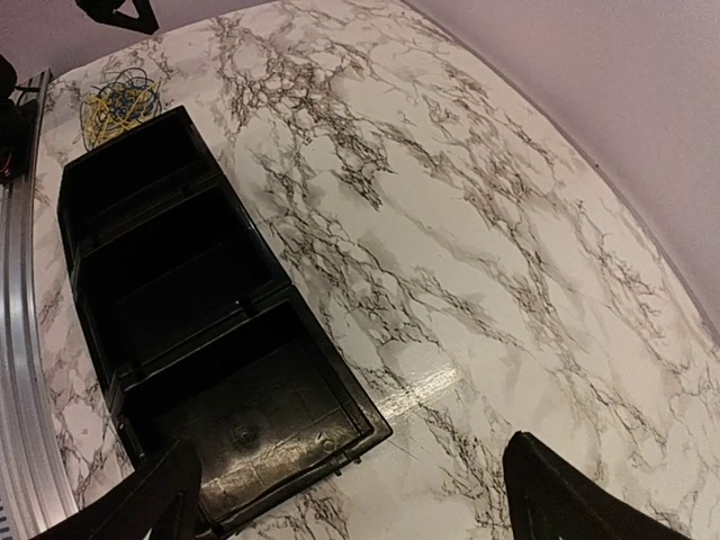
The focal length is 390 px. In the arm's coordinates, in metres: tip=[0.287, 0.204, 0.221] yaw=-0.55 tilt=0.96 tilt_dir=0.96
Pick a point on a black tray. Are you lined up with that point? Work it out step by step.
Black tray: pixel (273, 411)
Going straight down, the gripper lands at: (337, 463)
Offset right in the picture ≈ -0.048 m
Offset up in the picture ≈ 0.041 m
Picture right, in the arm's axes = (cos(yaw), sin(yaw)) = (cos(-0.55), sin(-0.55)) = (0.853, -0.523)
Picture up, in the arm's axes = (-sin(yaw), cos(yaw)) = (0.523, 0.853)
Move = offset right × picture right + offset up × picture up = -0.048 × (0.853, -0.523) + 0.041 × (0.523, 0.853) = (-0.020, 0.060) m
Goal = tip + move = (0.287, 0.204) + (-0.020, 0.060) = (0.267, 0.264) m
Distance to move = √((-0.020)² + 0.060²) = 0.063 m
Lined up (within 0.02 m)? 0.063 ≥ 0.02, so no
